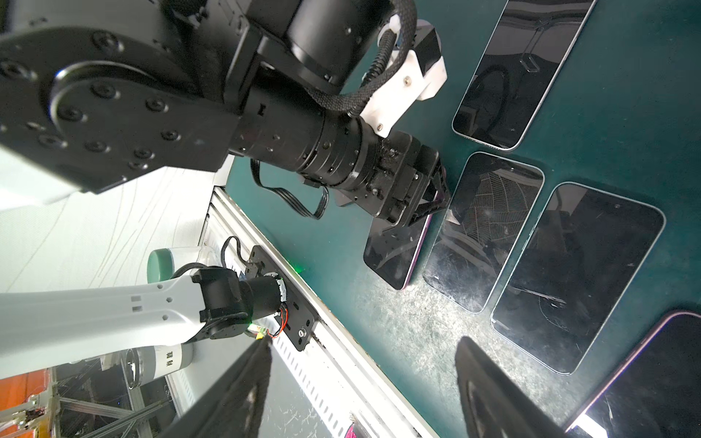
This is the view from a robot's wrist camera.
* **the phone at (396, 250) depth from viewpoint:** 31.0 centimetres
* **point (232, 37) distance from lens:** 11.0 centimetres
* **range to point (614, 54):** 20.4 centimetres
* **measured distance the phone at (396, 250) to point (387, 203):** 12.9 centimetres
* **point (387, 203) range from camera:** 19.5 centimetres
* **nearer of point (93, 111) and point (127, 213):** Point (93, 111)
